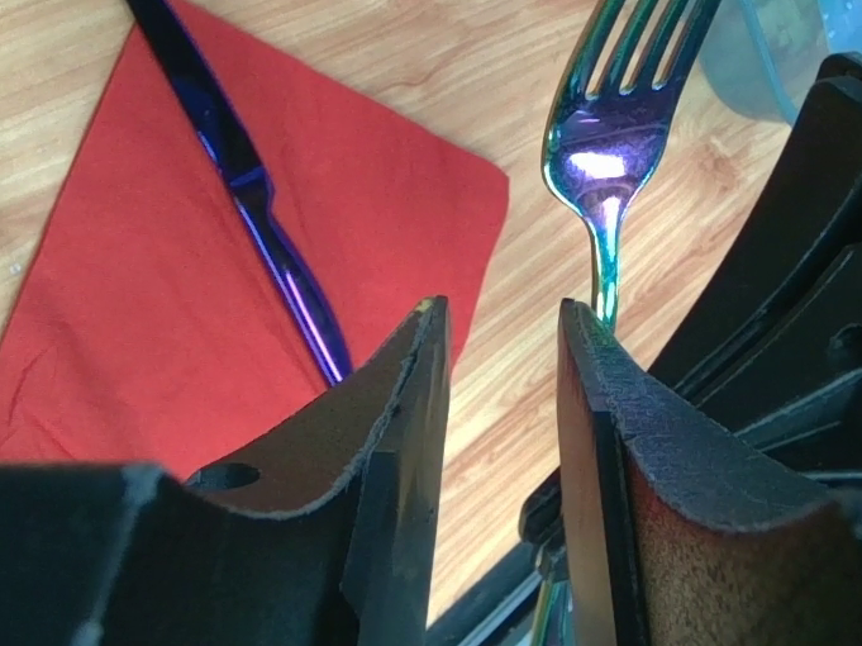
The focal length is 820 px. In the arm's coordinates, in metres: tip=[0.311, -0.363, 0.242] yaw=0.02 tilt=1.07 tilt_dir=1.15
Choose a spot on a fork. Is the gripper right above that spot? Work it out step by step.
Fork: at (612, 114)
Going straight down, the gripper lands at: (162, 274)
Gap right in the picture: about 0.008 m
Gap up in the picture: about 0.036 m
Picture right, in the arm's axes = (cos(yaw), sin(yaw)) = (cos(0.02), sin(0.02)) = (1.000, 0.020)
Picture up, in the arm's axes = (-sin(yaw), cos(yaw)) = (-0.020, 1.000)
Move = gap right * picture right + gap up * picture up = 0.008 * (1.000, 0.020) + 0.036 * (-0.020, 1.000) = (0.007, 0.036) m
Target = tip + move = (0.311, -0.363) + (0.007, 0.036) = (0.318, -0.327) m
Length of the move = sqrt(0.007^2 + 0.036^2) = 0.037 m
Lined up (within 0.02 m)? 0.037 >= 0.02, so no
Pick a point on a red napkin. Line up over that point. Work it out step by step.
Red napkin: at (156, 365)
Going straight down, the gripper lands at: (162, 274)
Gap right in the picture: about -0.001 m
Gap up in the picture: about -0.036 m
Picture right, in the arm's axes = (cos(yaw), sin(yaw)) = (cos(0.02), sin(0.02)) = (1.000, 0.020)
Picture up, in the arm's axes = (-sin(yaw), cos(yaw)) = (-0.020, 1.000)
Move = gap right * picture right + gap up * picture up = -0.001 * (1.000, 0.020) + (-0.036) * (-0.020, 1.000) = (0.000, -0.036) m
Target = tip + move = (0.311, -0.363) + (0.000, -0.036) = (0.311, -0.399) m
Length of the move = sqrt(0.000^2 + (-0.036)^2) = 0.036 m
Lined up before moving (within 0.02 m)? 0.036 >= 0.02, so no
